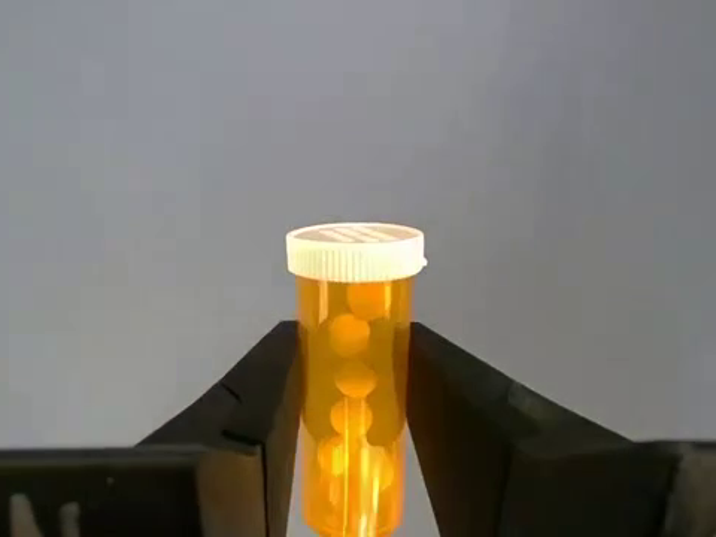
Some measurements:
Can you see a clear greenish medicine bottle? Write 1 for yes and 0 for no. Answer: 0
Depth reading at the spot at pixel x=472, y=52? Answer: Approx. 20.6cm.
Locate a white cap and estimate the distance from the camera (cm). Answer: x=352, y=252, 8.2cm
Is the orange medicine bottle less than 13cm away from where the picture was taken? Write 1 for yes and 0 for no. Answer: 1
